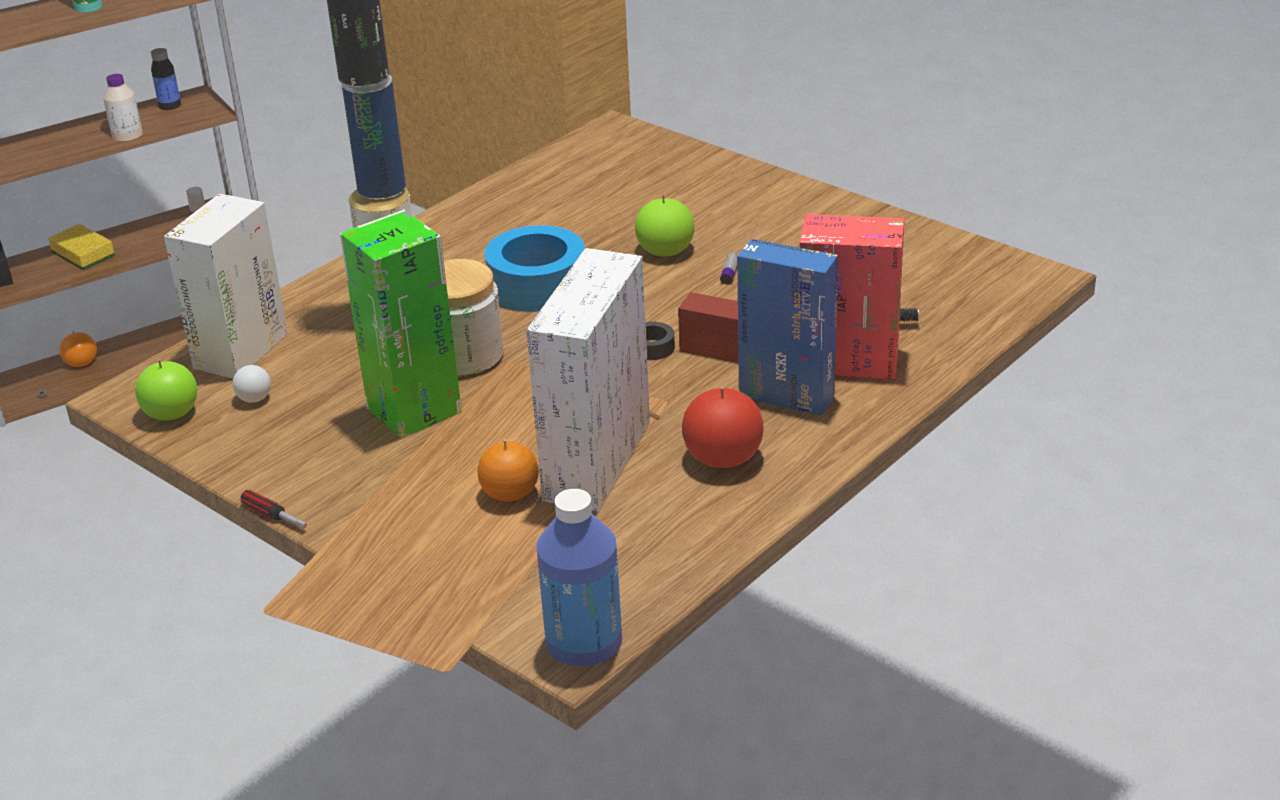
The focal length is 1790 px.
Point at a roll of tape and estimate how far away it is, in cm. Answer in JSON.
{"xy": [531, 264], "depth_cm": 210.5}
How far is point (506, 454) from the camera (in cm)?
171.6
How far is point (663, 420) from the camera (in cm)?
184.5
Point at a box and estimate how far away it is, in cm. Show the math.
Position in the image: (402, 321)
Endpoints: (387, 216), (420, 429)
Apparent size = √((420 − 387)² + (429 − 216)²) = 216 px
Physical size ≈ 22.4 cm
Depth = focal length × physical size / apparent size = 1790 × 22.4 / 216 = 185.6 cm
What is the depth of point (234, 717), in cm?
272.2
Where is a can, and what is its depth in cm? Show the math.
Position in the image: (375, 141)
Endpoints: (367, 88), (383, 199)
Apparent size = √((383 − 367)² + (199 − 88)²) = 112 px
Physical size ≈ 12.6 cm
Depth = focal length × physical size / apparent size = 1790 × 12.6 / 112 = 201.4 cm
